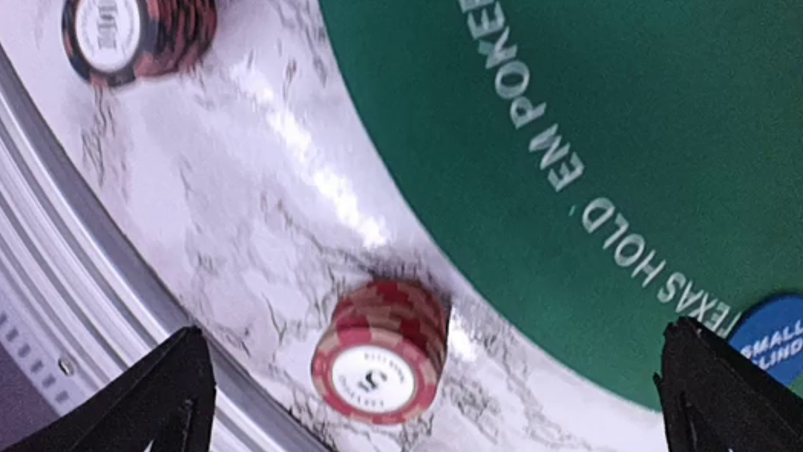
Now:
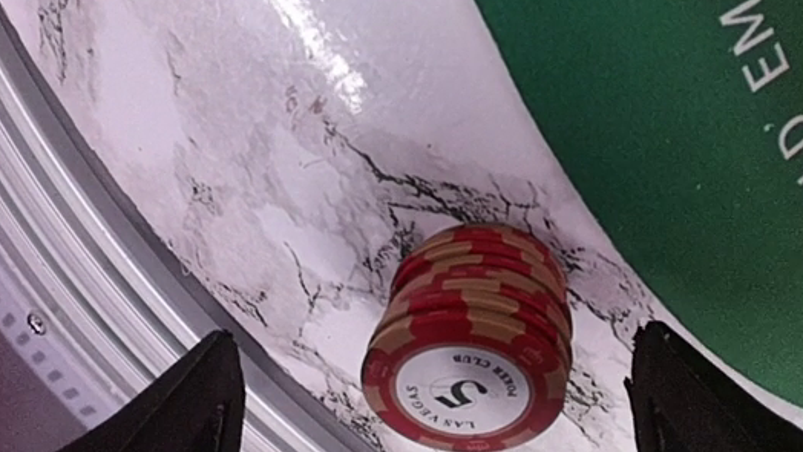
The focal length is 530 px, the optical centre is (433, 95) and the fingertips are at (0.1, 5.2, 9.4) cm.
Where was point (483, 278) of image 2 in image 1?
[380, 307]
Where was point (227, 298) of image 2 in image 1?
[222, 335]
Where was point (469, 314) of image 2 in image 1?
[371, 329]
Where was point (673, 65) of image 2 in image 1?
[500, 174]
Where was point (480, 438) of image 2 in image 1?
[388, 414]
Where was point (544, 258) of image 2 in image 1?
[427, 298]
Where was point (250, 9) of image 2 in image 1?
[235, 144]
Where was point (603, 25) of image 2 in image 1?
[452, 153]
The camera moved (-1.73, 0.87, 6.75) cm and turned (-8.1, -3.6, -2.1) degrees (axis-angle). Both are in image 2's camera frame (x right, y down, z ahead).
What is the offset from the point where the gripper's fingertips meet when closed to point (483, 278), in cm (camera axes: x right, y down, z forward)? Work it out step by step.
In image 1: (380, 307)
Lens distortion: too large to triangulate
Depth by eye ≈ 9.3 cm
Right of the camera = (x - centre x) * depth / focal length = (483 - 433) * 9.3 / 530 = 0.9 cm
Down from the camera = (y - centre y) * depth / focal length = (278 - 95) * 9.3 / 530 = 3.2 cm
From the fingertips = (right, down, depth) - fingertips = (0.9, 3.2, 9.3) - (0.1, 5.2, 9.4) = (0.8, -2.0, -0.1) cm
If I closed now, would that point be between the fingertips? maybe
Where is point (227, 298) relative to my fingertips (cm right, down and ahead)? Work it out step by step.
In image 1: (222, 335)
Lens distortion: too large to triangulate
Depth by eye ≈ 13.4 cm
Right of the camera ≈ -5.8 cm
Down from the camera ≈ 5.7 cm
From the fingertips = (right, down, depth) - fingertips = (-5.8, 5.7, 13.4) - (0.1, 5.2, 9.4) = (-5.9, 0.5, 4.0) cm
If I closed now, would that point be between the fingertips? no
